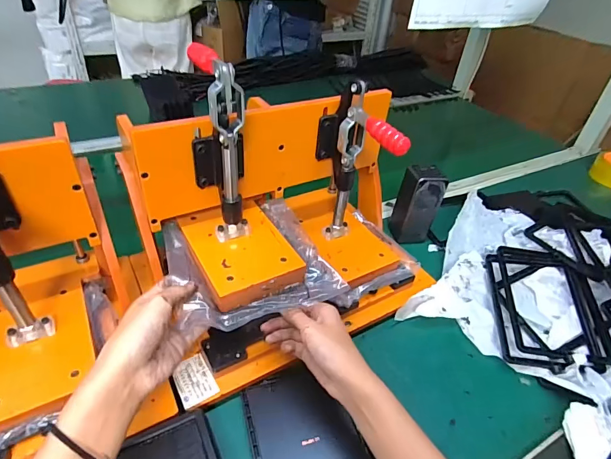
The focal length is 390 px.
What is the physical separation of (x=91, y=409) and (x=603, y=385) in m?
0.53

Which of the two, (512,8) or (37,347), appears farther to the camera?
(512,8)

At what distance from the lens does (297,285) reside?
438 mm

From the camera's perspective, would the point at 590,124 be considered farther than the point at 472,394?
Yes

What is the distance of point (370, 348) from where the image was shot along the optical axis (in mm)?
495

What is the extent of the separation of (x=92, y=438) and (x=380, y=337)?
13.52 inches

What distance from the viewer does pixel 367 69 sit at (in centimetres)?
137.1

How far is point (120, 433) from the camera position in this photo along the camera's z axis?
287mm

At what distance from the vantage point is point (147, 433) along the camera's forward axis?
370 millimetres

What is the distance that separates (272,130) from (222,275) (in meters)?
0.18

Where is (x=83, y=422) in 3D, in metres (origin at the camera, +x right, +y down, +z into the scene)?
(-0.155, 0.135, 0.269)

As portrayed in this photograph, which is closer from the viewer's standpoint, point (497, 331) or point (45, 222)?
point (45, 222)

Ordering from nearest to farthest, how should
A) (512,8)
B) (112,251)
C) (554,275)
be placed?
(112,251) → (554,275) → (512,8)

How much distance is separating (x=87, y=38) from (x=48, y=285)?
2.07m

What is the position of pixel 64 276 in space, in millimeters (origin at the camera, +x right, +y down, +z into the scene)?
(-292, 57, 466)

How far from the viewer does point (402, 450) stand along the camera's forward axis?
1.059 ft

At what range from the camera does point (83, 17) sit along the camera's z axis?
194.5 cm

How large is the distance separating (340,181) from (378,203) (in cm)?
11.7

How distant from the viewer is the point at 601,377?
461mm

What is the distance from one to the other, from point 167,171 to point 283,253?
0.15 metres

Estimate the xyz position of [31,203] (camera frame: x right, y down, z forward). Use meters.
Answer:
(-0.255, -0.024, 0.358)

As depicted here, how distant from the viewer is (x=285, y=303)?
16.50 inches

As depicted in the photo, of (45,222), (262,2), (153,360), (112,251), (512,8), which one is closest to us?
(153,360)
